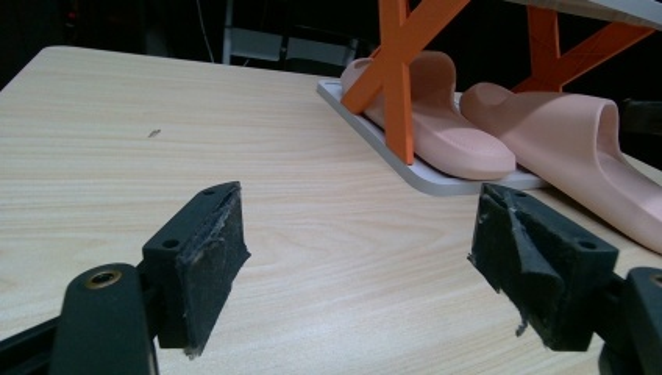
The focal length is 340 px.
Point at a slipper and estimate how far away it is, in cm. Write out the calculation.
Position in the image: (558, 128)
Endpoints: (554, 184), (610, 100)
Size in the image = √((610 − 554)² + (184 − 100)²) = 101 px
Real size ≈ 8.8 cm
Distance = focal length × real size / size in the image = 340 × 8.8 / 101 = 29.6 cm
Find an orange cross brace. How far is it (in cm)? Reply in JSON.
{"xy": [558, 69], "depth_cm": 39.7}
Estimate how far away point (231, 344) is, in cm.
14.3
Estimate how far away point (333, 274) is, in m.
0.190
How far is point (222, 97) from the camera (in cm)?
36.8
